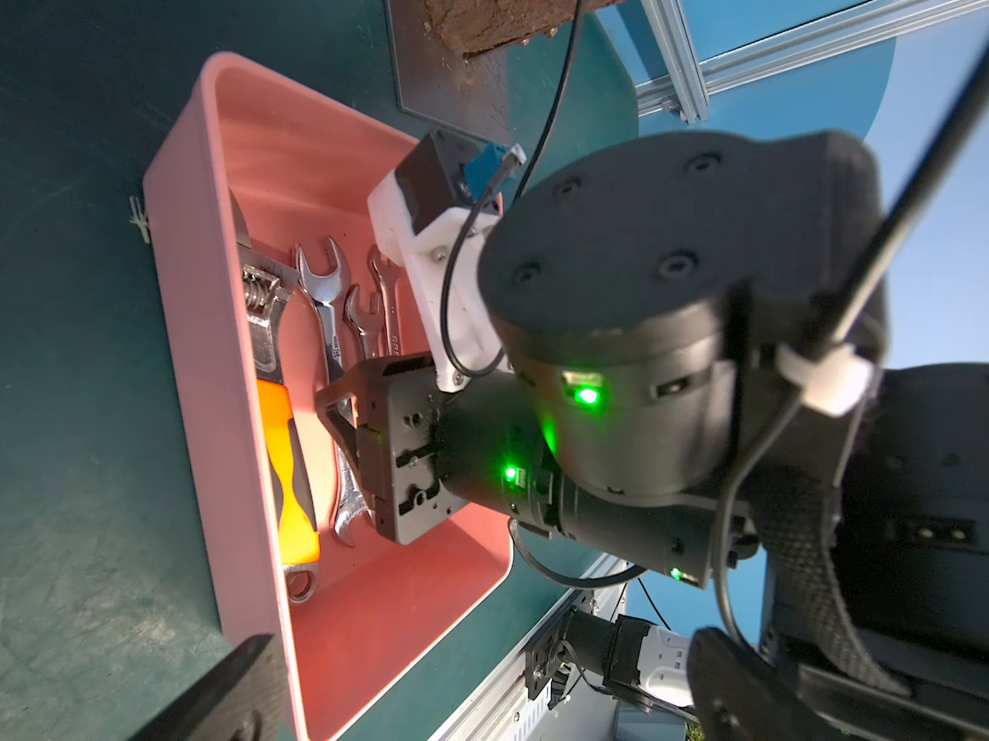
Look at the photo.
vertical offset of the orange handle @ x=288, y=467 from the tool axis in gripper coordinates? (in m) 0.044 m down
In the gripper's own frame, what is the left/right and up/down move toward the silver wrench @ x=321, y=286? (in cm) 9.5 cm left and 2.8 cm up
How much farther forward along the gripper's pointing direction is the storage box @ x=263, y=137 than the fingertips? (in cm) 12.3 cm
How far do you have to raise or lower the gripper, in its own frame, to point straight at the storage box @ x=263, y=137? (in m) 0.095 m up
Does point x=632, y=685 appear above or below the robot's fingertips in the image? Below
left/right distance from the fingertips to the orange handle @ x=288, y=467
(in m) 0.104 m left
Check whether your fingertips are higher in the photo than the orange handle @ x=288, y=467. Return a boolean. False
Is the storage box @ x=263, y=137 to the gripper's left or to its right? Left
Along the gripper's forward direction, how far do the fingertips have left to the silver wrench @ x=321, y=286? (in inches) 6.6 in
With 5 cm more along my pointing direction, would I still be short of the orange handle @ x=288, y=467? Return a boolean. True
